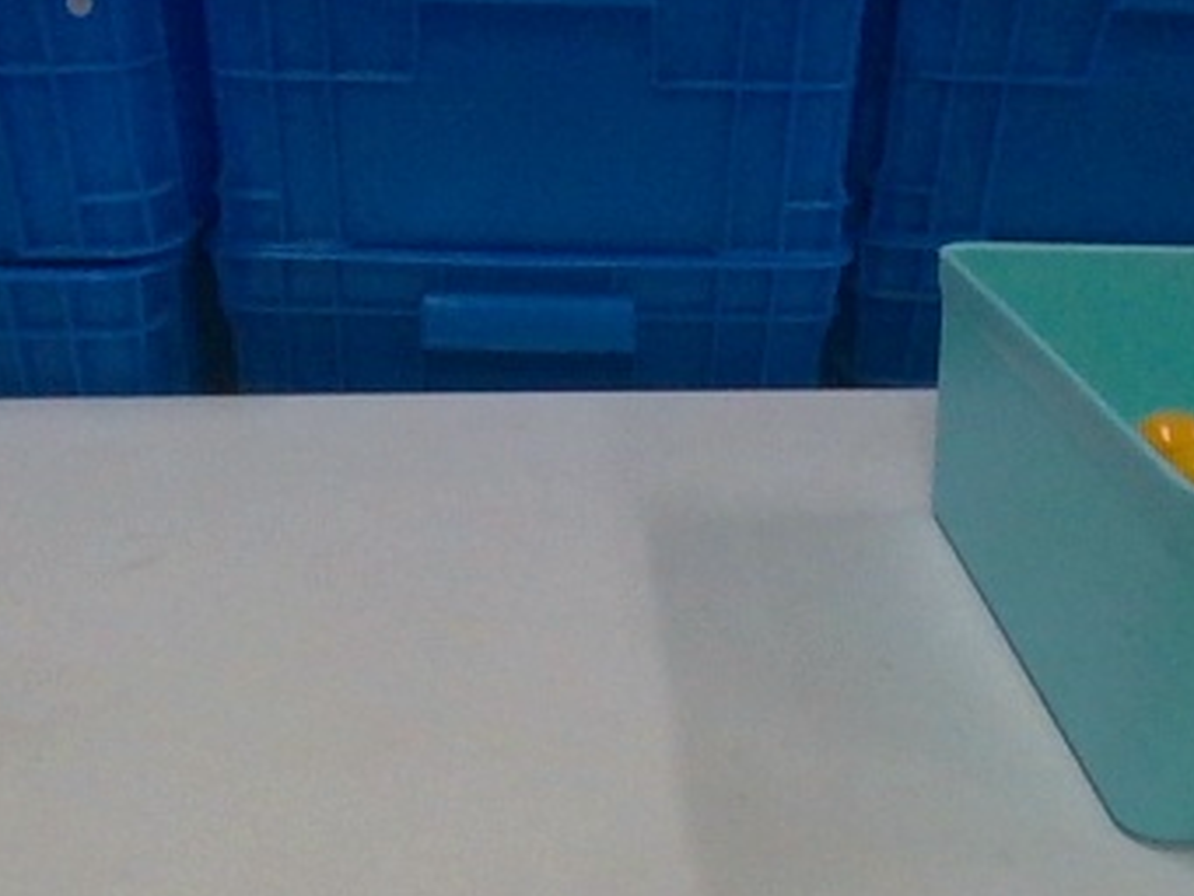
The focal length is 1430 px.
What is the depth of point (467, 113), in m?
0.641
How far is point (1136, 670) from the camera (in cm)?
35.2
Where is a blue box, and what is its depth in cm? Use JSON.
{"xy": [579, 54], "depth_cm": 62.8}
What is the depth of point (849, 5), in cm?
62.6
